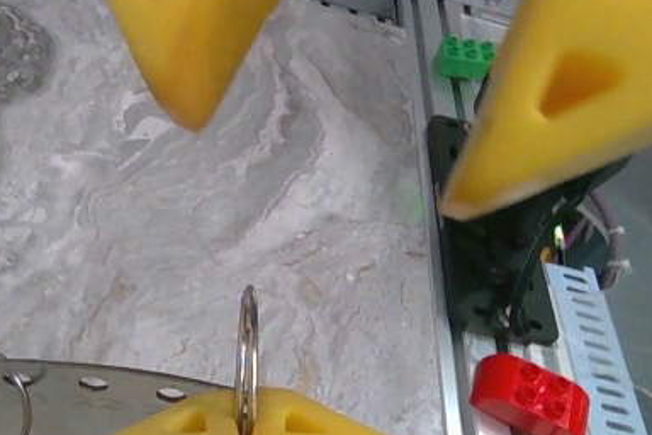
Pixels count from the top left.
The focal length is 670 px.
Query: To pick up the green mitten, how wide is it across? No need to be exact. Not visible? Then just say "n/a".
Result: n/a
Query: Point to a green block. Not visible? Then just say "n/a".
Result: column 466, row 55
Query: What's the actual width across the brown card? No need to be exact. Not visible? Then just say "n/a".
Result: n/a
